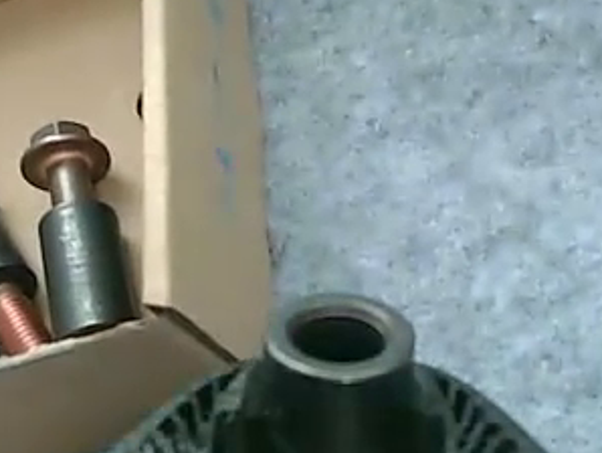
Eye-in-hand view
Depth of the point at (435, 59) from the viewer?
21.8cm
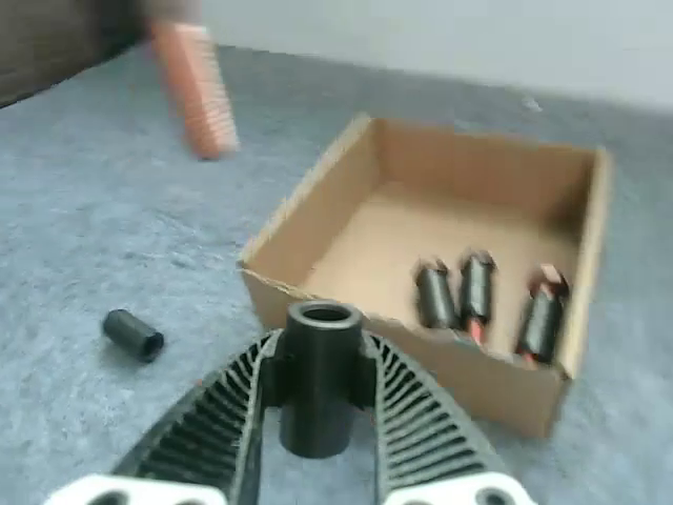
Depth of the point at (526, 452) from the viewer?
20.2cm
